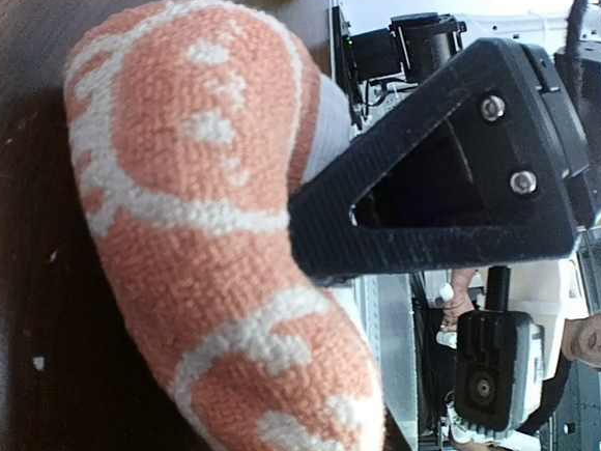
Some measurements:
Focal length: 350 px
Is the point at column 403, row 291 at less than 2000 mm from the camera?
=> yes
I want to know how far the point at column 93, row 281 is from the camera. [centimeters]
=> about 7.1 cm
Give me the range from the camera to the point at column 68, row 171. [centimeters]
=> about 6.8 cm
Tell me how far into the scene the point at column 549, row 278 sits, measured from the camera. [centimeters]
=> about 11.0 cm
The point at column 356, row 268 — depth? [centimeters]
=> about 7.3 cm
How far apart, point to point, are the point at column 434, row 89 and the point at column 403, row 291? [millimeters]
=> about 584 mm
